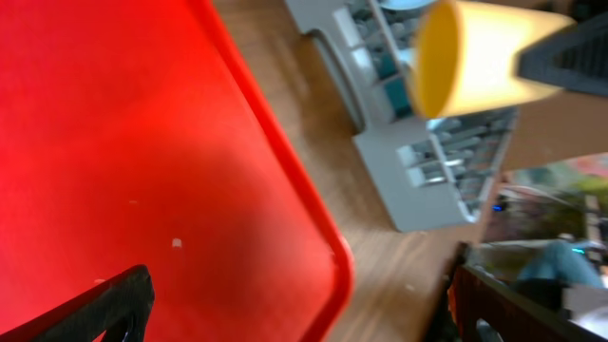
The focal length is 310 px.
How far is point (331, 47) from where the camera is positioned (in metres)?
0.389

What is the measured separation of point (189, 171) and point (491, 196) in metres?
0.760

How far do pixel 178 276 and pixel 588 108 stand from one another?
0.884 meters

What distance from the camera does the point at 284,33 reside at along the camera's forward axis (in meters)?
0.384

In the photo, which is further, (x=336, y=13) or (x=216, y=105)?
(x=336, y=13)

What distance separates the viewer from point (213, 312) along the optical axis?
25.4cm

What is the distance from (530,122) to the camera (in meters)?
0.755

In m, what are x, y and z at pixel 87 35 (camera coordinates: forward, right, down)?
(0.234, -0.166, -0.105)

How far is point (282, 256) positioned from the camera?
311 mm

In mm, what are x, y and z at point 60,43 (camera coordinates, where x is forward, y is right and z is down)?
(221, -177, -94)

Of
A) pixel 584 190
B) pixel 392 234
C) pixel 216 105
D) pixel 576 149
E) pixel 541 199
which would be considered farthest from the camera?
pixel 541 199

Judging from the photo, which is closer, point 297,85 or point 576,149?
point 297,85

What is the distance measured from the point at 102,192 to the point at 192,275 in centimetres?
9.3

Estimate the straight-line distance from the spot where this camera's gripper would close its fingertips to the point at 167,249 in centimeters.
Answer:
18.3

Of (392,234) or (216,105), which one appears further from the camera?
(392,234)

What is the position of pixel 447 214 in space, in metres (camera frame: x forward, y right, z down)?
(0.398, 0.186, 0.055)

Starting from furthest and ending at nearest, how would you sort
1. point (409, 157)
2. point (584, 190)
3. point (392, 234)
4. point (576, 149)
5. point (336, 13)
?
point (584, 190)
point (576, 149)
point (392, 234)
point (409, 157)
point (336, 13)

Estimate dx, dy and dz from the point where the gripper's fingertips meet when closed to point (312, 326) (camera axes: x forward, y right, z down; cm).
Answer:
(22.0, 0.9, 12.5)

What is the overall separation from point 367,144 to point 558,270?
161.9 centimetres

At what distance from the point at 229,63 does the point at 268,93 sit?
55mm

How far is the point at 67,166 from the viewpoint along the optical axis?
0.210 metres

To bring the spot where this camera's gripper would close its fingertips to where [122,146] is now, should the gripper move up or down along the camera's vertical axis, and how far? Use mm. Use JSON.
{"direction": "up", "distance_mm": 53}

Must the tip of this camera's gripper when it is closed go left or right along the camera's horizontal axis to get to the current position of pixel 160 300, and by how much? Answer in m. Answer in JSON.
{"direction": "left", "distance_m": 0.108}

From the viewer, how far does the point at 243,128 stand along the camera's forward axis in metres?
0.312

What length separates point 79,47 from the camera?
0.750 feet

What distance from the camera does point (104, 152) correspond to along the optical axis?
226mm

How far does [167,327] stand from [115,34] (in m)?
0.235
